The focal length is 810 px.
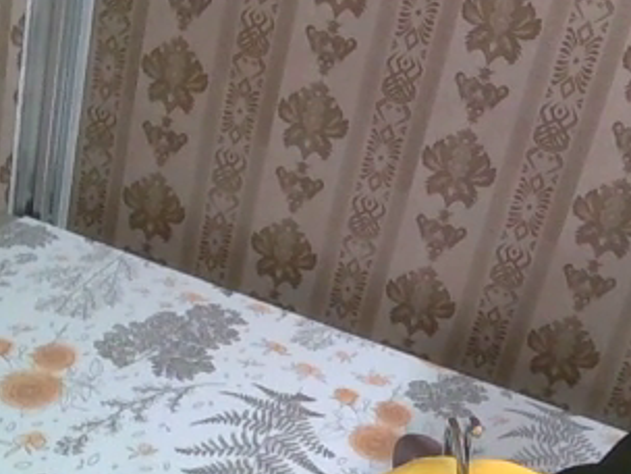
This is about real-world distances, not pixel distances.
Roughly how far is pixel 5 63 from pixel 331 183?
1.035 ft

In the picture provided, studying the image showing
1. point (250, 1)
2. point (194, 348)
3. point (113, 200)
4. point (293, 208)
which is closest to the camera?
point (194, 348)

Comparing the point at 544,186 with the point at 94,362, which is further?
the point at 544,186

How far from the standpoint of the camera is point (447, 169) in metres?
0.718

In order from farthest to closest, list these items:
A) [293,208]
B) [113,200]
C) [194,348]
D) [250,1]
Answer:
1. [113,200]
2. [293,208]
3. [250,1]
4. [194,348]

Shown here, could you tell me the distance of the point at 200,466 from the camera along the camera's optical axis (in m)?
0.540

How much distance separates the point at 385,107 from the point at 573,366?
0.296 metres

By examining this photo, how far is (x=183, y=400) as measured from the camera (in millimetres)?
601

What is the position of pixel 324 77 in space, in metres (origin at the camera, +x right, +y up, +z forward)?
(0.010, 0.143, 0.733)

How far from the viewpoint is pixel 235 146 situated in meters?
0.787

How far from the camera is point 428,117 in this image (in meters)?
0.709

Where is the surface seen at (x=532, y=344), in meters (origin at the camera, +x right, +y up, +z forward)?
(0.202, -0.100, 0.739)

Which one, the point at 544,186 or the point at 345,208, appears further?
the point at 345,208

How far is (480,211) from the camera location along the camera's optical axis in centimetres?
71.8

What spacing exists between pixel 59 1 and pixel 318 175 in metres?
0.287

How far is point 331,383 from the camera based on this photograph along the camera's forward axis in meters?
0.653

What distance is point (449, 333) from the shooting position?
767mm

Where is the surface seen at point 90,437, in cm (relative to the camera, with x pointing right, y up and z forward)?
(-14.1, -12.7, 54.9)

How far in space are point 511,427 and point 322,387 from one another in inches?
6.09

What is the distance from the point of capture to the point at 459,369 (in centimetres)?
77.4

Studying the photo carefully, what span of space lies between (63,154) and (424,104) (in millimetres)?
371

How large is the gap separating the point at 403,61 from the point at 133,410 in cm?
35.7

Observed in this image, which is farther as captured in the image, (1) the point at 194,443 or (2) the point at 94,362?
(2) the point at 94,362
